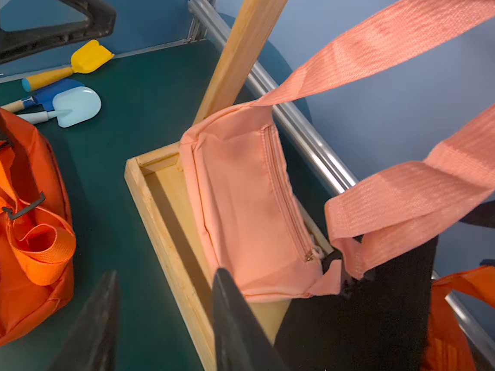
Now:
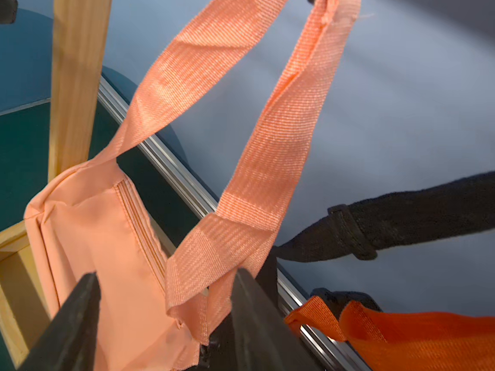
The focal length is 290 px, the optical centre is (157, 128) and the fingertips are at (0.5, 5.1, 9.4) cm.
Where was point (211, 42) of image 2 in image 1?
out of view
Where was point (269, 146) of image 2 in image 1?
out of view
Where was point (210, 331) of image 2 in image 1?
[368, 267]
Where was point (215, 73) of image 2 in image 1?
[462, 26]
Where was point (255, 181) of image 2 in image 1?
[492, 136]
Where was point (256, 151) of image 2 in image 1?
out of view
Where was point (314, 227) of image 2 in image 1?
out of view
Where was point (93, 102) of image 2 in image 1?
[258, 49]
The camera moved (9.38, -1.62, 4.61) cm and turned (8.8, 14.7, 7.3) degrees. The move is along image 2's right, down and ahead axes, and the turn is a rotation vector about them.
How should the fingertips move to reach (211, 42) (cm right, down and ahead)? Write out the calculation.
In image 1: out of view, so can't triangulate
Depth ~ 17.3 cm
Right of the camera ~ 3.2 cm
Down from the camera ~ -4.8 cm
From the fingertips = (right, down, depth) - fingertips = (3.2, -4.8, 17.3) - (0.5, 5.1, 9.4) = (2.7, -9.9, 7.9) cm
Between the fingers? no
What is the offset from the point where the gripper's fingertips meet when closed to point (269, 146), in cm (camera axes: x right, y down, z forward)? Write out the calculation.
In image 1: out of view, so can't triangulate
Depth ~ 15.5 cm
Right of the camera = (x - centre x) * depth / focal length = (269 - 157) * 15.5 / 290 = 6.0 cm
Down from the camera = (y - centre y) * depth / focal length = (146 - 128) * 15.5 / 290 = 1.0 cm
From the fingertips = (right, down, depth) - fingertips = (6.0, 1.0, 15.5) - (0.5, 5.1, 9.4) = (5.5, -4.1, 6.1) cm
Between the fingers? no
